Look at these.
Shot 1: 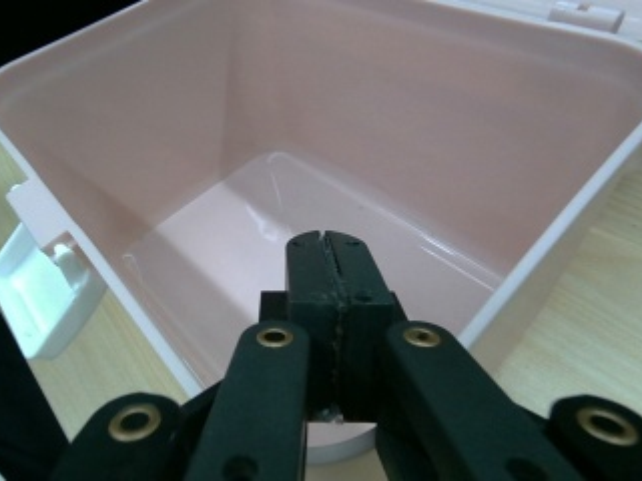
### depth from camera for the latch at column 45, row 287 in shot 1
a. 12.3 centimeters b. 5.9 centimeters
a.

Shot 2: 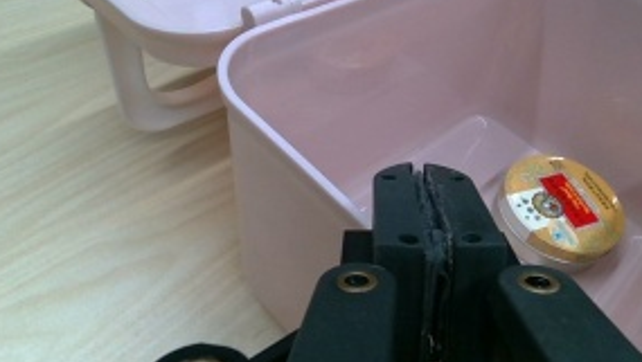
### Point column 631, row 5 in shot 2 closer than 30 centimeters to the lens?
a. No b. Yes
b.

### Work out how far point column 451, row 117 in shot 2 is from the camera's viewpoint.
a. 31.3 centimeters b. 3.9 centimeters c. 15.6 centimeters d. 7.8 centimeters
a.

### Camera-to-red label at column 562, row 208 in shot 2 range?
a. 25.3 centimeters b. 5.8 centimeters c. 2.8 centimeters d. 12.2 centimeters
a.

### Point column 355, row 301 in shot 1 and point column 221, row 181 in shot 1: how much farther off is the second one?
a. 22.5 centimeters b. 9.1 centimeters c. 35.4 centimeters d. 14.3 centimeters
a.

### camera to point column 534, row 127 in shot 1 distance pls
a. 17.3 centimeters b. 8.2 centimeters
a.

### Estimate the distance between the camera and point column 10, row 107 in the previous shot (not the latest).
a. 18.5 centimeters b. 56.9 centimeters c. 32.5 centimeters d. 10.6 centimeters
a.

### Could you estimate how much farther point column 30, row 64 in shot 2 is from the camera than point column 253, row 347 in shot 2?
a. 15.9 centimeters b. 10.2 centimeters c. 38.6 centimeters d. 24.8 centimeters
b.

